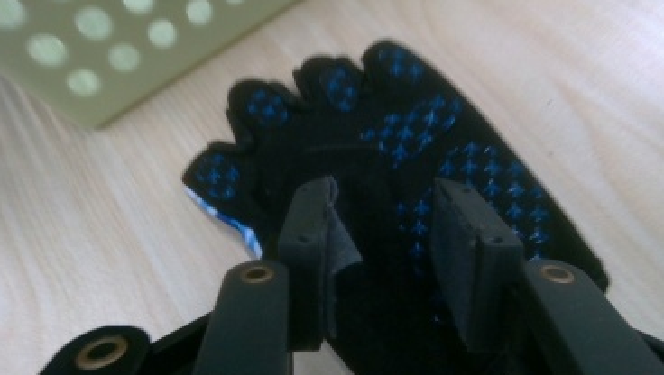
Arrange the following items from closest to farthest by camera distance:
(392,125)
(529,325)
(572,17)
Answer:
1. (529,325)
2. (392,125)
3. (572,17)

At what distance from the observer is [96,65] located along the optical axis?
12.8 cm

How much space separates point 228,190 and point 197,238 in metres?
0.02

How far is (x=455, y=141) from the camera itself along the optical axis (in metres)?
0.11

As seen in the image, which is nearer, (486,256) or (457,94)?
(486,256)

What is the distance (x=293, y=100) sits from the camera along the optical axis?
0.14m

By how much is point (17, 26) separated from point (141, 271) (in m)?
0.08

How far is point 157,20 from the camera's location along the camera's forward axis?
12.9cm

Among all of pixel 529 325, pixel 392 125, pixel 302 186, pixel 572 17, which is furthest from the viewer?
pixel 572 17

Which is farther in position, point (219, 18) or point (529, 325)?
point (219, 18)

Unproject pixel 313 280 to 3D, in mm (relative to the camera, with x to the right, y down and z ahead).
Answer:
(-3, 17, 72)

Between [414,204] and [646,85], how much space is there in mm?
107

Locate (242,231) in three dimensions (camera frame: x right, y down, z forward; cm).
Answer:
(-2.3, 1.2, 10.5)

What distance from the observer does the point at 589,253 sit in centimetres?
10.4

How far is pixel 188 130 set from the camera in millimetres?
147

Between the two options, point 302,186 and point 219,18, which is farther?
point 219,18

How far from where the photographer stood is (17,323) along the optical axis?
0.13 m

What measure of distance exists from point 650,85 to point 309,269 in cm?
14.3

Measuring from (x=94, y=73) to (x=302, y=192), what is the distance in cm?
8.9

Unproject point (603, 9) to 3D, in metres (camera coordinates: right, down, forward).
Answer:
(0.107, -0.070, 0.148)

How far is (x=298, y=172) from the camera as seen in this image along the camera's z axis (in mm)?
108

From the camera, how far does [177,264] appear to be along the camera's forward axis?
0.13 meters

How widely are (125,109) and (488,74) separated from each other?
13.6cm
